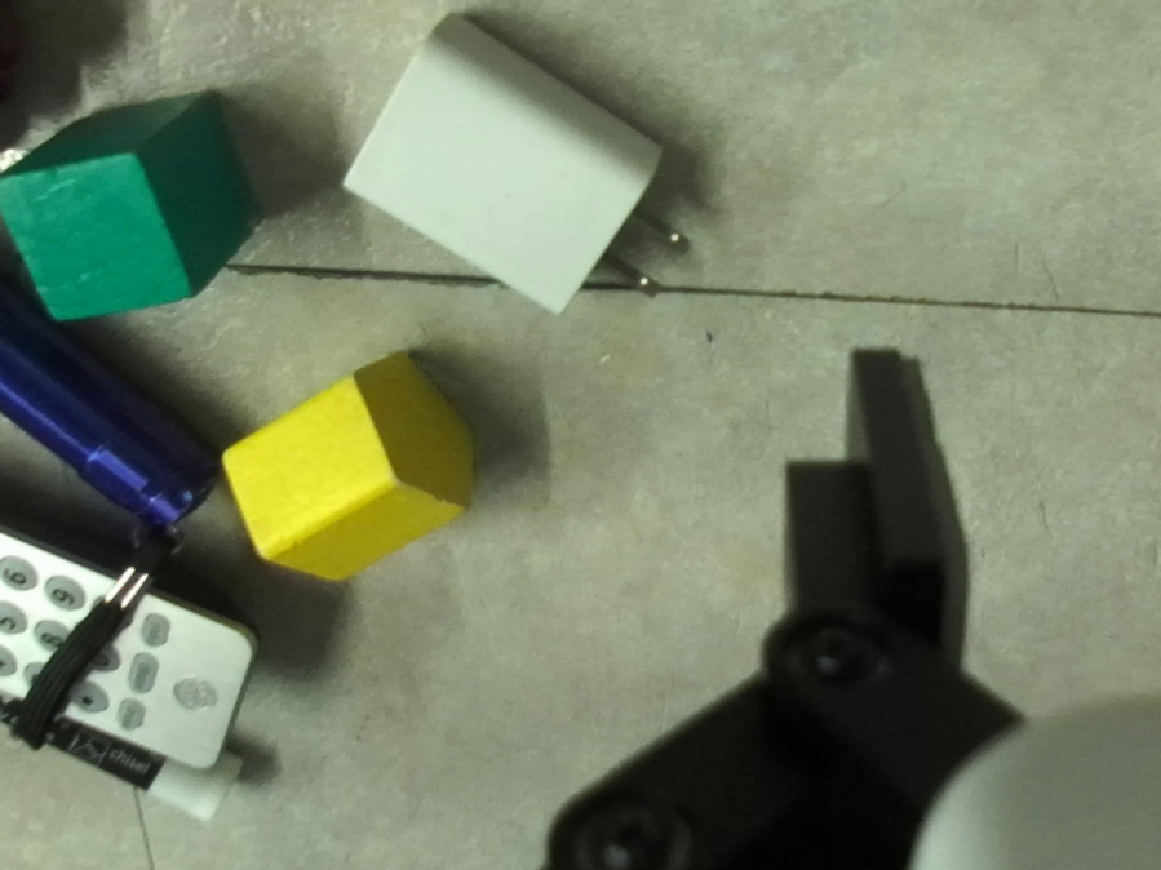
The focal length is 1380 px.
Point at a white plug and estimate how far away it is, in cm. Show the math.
Location: (506, 165)
Opposite edges: (392, 95), (618, 233)
Span in pixels = √((618 - 392)² + (233 - 95)²) = 265 px
True span ≈ 5.2 cm
Distance = focal length × true span / span in pixels = 1380 × 5.2 / 265 = 27.1 cm
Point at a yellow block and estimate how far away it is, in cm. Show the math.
Location: (351, 475)
Opposite edges: (249, 533), (457, 416)
Span in pixels = √((457 - 249)² + (533 - 416)²) = 239 px
True span ≈ 5.3 cm
Distance = focal length × true span / span in pixels = 1380 × 5.3 / 239 = 30.6 cm
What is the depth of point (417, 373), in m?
0.325
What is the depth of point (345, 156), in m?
0.305
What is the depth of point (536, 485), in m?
0.342
